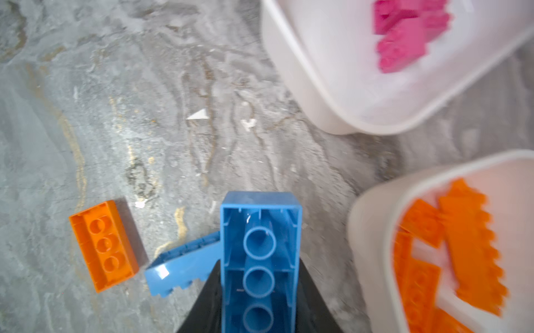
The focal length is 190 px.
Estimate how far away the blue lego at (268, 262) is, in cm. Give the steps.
Real size ≈ 3.1 cm
Edge pixels: (221, 262), (299, 262)
Size in pixels = 299 − 221 = 78 px
Distance = focal length × real size / size in pixels = 190 × 3.1 / 78 = 7.6 cm
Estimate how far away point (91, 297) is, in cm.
16.6
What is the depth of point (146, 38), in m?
0.18
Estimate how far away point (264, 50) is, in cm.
18.8
